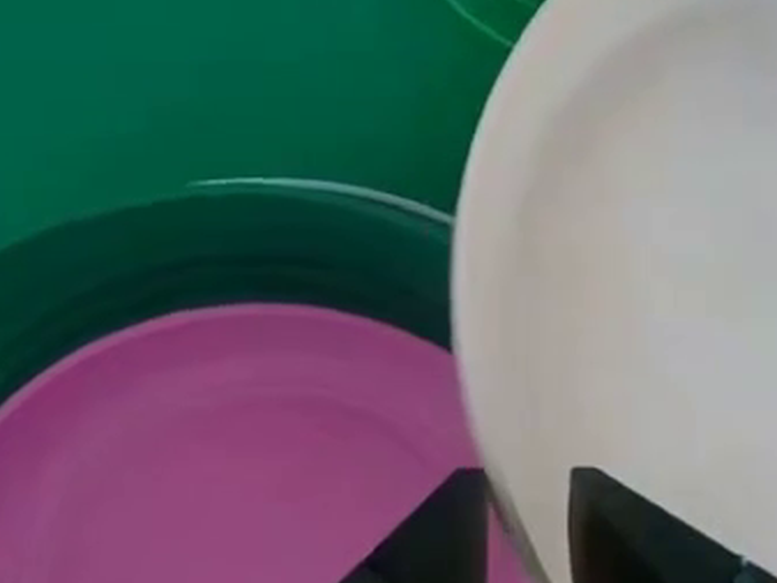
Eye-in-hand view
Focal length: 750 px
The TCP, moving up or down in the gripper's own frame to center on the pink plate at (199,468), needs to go 49 mm down.
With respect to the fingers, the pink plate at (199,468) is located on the left.
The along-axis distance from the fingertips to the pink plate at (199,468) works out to 99 mm.
